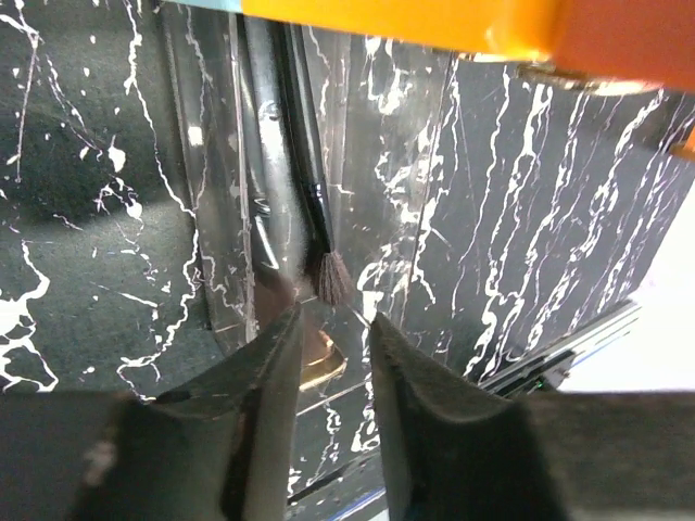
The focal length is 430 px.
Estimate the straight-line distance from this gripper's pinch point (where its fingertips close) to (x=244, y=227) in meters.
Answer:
0.080

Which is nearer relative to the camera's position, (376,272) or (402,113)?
(402,113)

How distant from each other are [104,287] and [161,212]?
41 millimetres

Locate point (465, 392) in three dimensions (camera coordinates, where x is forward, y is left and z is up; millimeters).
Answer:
(76, -23, -23)

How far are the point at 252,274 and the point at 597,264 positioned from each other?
0.442 metres

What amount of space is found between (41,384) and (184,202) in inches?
4.06

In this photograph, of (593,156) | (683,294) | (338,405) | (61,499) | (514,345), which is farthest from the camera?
(683,294)

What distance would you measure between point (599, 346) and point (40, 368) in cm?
74.0

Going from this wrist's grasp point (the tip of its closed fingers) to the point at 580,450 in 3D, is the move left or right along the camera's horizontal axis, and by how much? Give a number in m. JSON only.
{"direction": "right", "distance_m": 0.019}

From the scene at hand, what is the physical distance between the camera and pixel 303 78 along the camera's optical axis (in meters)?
0.182

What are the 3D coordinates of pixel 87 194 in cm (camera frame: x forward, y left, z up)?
(16.0, 9.6, 2.6)

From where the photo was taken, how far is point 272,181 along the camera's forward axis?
202 millimetres

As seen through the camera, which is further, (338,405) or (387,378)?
(338,405)

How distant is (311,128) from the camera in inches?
7.62

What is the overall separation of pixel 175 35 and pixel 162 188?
0.190 ft

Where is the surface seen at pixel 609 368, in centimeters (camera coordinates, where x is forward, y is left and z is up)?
(75.7, -48.6, -18.9)

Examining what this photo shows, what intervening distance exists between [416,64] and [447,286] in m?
0.174

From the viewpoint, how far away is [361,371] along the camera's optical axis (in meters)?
0.324

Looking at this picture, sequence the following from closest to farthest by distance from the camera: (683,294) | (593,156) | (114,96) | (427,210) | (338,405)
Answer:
(114,96) < (427,210) < (338,405) < (593,156) < (683,294)

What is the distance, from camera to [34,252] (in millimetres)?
159

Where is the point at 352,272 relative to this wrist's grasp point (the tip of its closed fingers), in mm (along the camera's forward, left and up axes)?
(115, -10, 13)

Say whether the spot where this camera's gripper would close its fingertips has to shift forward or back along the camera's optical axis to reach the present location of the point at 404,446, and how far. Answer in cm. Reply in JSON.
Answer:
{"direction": "back", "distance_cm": 9.0}

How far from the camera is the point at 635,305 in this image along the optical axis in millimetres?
686

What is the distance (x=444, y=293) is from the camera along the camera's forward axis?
1.104ft

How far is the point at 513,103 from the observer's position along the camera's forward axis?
0.273 metres

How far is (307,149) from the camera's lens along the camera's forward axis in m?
0.195

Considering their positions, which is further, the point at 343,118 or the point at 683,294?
the point at 683,294
